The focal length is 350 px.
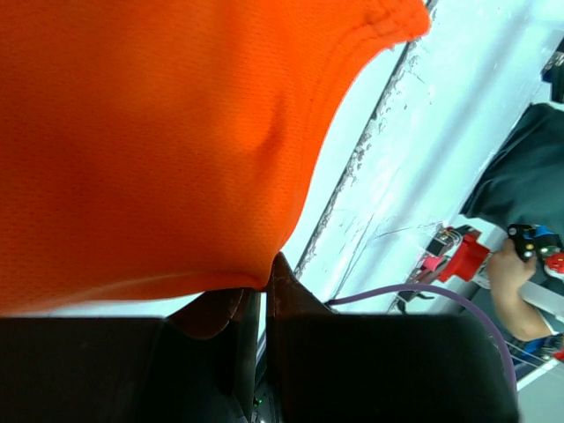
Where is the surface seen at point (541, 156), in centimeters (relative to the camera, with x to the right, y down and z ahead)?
(66.4, -15.2, 85.9)

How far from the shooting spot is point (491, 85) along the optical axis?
1.329 ft

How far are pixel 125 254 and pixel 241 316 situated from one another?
3.8cm

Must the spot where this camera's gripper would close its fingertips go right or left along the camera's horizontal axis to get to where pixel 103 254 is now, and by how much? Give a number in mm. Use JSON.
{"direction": "left", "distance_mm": 41}

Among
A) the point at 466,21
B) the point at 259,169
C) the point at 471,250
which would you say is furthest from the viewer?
the point at 471,250

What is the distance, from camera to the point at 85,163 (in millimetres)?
85

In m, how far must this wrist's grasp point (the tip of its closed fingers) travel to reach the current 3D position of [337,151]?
0.109

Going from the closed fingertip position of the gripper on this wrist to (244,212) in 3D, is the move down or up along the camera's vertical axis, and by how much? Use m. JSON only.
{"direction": "up", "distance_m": 0.018}

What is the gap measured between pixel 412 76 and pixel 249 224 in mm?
206

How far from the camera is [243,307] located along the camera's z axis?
0.085 meters

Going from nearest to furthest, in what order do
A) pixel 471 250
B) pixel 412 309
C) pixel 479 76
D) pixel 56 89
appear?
pixel 56 89 < pixel 479 76 < pixel 412 309 < pixel 471 250

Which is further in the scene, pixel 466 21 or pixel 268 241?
pixel 466 21

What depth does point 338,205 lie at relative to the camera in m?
0.274

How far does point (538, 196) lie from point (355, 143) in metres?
0.882

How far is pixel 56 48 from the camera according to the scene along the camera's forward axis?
7.7 cm

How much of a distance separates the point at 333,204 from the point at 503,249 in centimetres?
81.9

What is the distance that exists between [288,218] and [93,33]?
0.227 feet

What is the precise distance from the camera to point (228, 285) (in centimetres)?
10.5

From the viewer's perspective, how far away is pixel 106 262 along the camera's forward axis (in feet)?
0.302

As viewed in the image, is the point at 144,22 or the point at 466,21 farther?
the point at 466,21

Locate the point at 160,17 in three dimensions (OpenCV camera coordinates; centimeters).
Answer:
(-2.8, -4.8, 8.2)

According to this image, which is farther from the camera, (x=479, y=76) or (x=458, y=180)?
(x=458, y=180)

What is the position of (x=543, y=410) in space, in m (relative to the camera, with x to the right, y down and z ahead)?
(1.625, 1.187, 2.097)

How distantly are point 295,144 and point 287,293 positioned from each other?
0.144ft

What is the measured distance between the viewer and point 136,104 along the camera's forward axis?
0.086 m

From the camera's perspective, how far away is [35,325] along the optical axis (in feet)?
0.110

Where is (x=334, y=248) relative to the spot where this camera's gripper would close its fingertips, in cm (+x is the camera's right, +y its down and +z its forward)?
(5.7, 1.3, 16.8)
